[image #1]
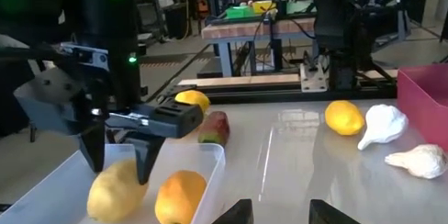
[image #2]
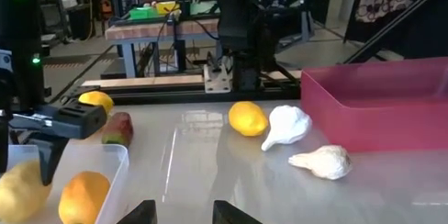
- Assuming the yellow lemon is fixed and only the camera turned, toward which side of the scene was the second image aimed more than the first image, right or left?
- Right.
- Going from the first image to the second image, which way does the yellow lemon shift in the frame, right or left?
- Left.
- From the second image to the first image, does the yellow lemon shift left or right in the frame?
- Right.
